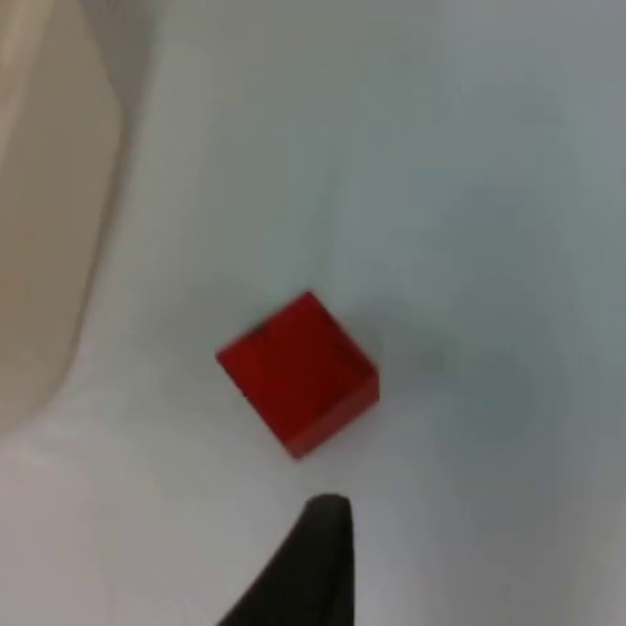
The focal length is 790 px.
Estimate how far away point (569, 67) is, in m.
0.449
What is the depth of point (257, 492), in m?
0.351
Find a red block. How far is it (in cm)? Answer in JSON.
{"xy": [299, 374], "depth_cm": 32.3}
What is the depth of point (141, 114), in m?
0.434
